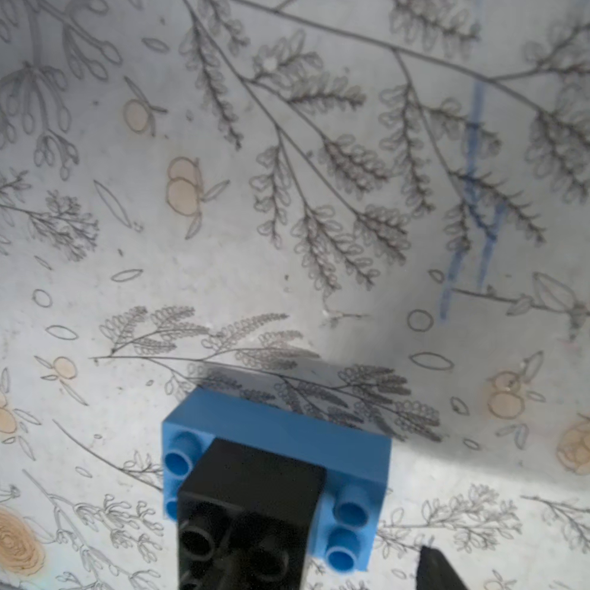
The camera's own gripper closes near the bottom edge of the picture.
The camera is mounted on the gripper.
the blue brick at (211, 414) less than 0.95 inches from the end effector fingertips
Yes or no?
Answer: No
